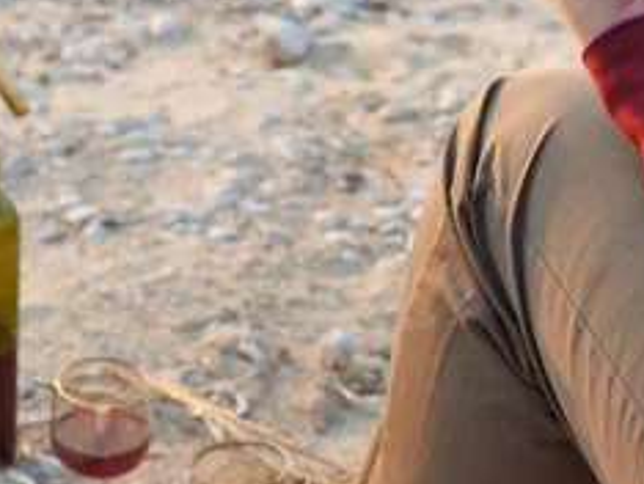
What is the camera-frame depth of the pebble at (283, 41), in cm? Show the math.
Edges: (259, 41), (314, 41)
Real size across the line of sight ≈ 14.2 cm
Apparent size = 314 − 259 = 55 px
Focal length ≈ 2030 px
Depth = focal length × real size / apparent size = 2030 × 14.2 / 55 = 524.1 cm
